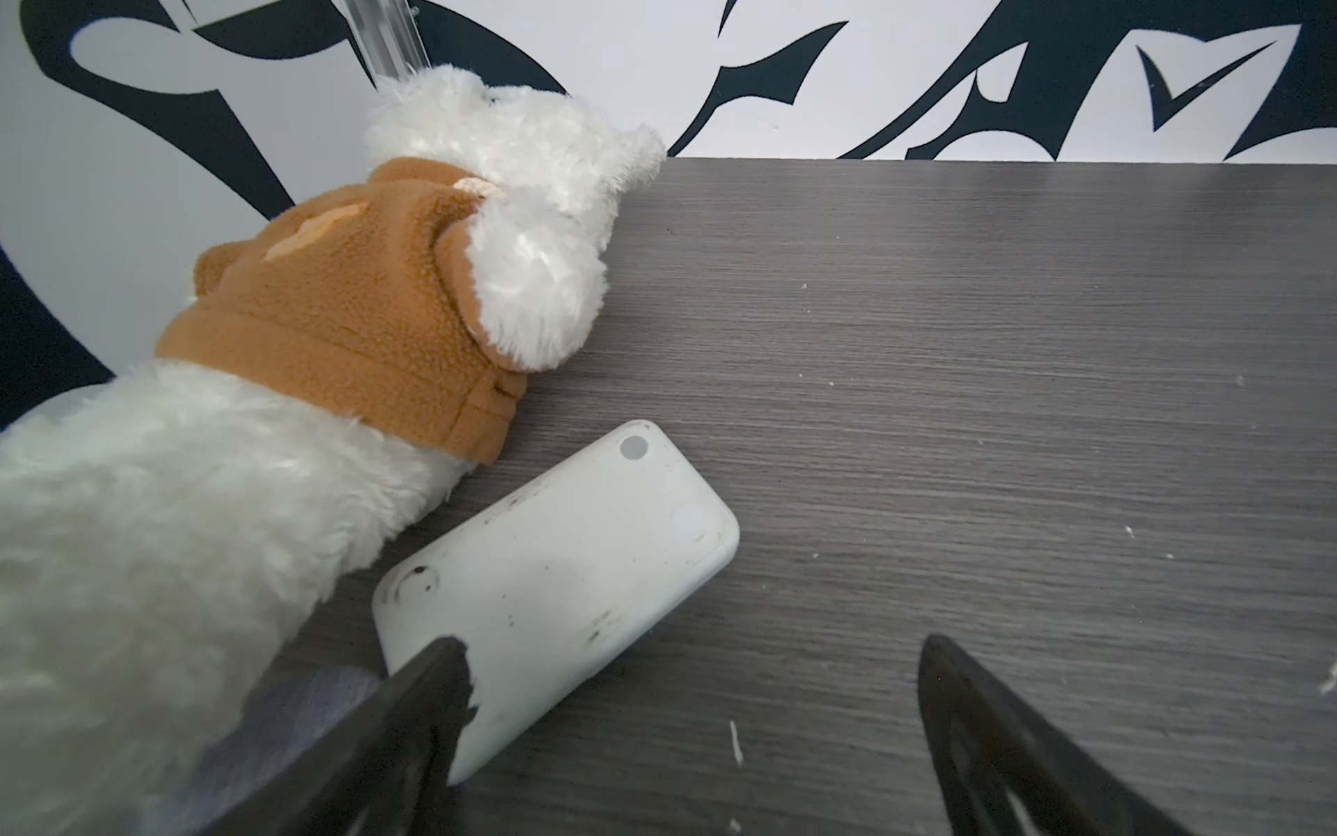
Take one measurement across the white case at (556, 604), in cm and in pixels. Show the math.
True span ~ 6.3 cm
Edges: (482, 512), (605, 665)
Apparent span = sqrt((605 - 482)**2 + (665 - 512)**2) = 196 px
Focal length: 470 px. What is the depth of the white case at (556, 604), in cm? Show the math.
Depth = focal length * true span / apparent span = 470 * 6.3 / 196 = 15.1 cm
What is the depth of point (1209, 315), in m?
0.247
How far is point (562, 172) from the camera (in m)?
0.203
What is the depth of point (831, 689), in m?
0.146
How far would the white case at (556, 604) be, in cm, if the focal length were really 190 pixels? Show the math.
Depth = focal length * true span / apparent span = 190 * 6.3 / 196 = 6.1 cm
